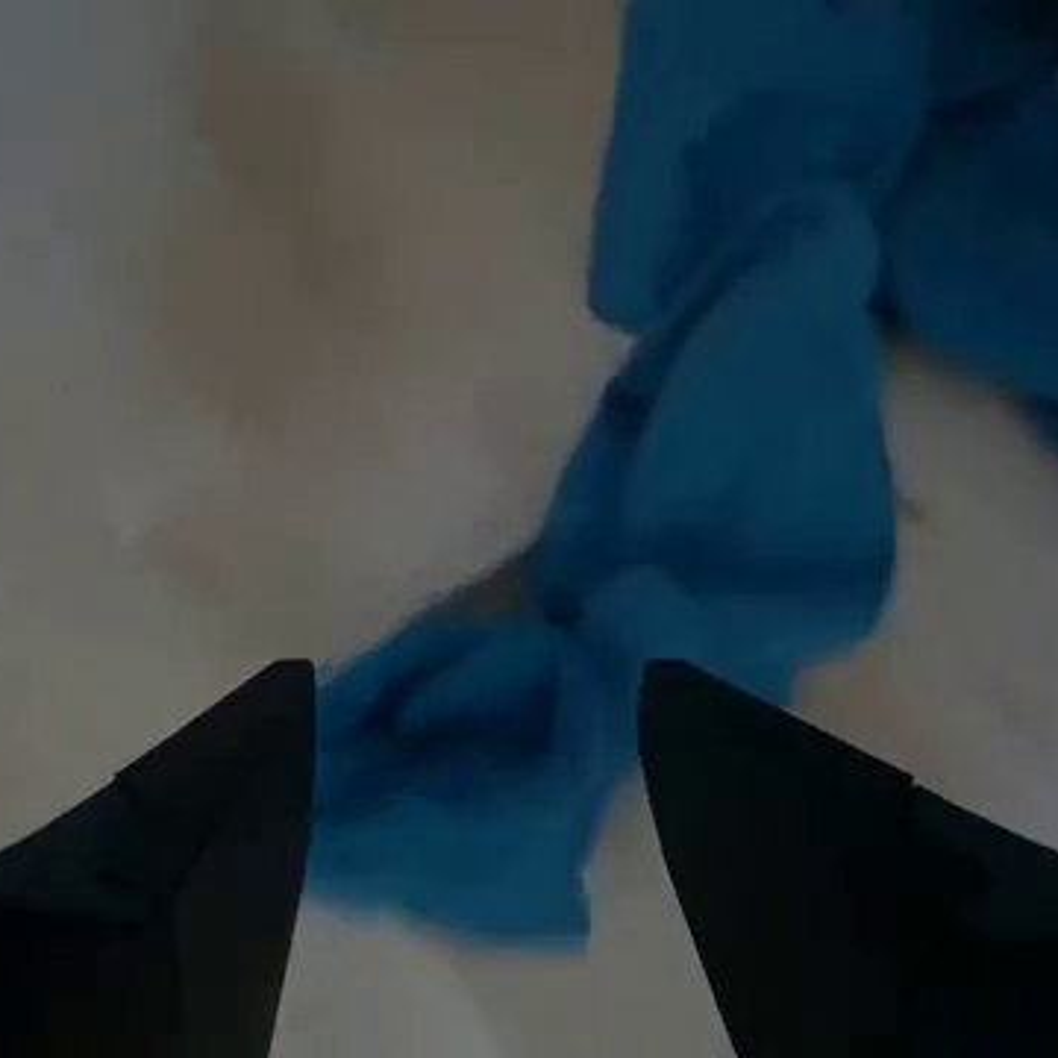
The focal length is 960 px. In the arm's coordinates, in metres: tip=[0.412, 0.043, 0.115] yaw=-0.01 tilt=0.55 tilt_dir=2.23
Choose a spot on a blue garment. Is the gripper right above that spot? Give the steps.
Blue garment: at (733, 474)
Spot straight below the gripper: (582, 657)
Offset right in the image ≈ 0.027 m
Offset up in the image ≈ 0.034 m
Image right, in the arm's axes = (cos(yaw), sin(yaw)) = (cos(-0.01), sin(-0.01)) = (1.000, -0.010)
Image up, in the arm's axes = (-sin(yaw), cos(yaw)) = (0.010, 1.000)
Move = offset right · image right + offset up · image up = 0.027 · (1.000, -0.010) + 0.034 · (0.010, 1.000) = (0.027, 0.034) m
New position = tip + move = (0.412, 0.043) + (0.027, 0.034) = (0.439, 0.077) m
Length of the move = √(0.027² + 0.034²) = 0.043 m
Lined up (within 0.02 m)? 0.043 ≥ 0.02, so no
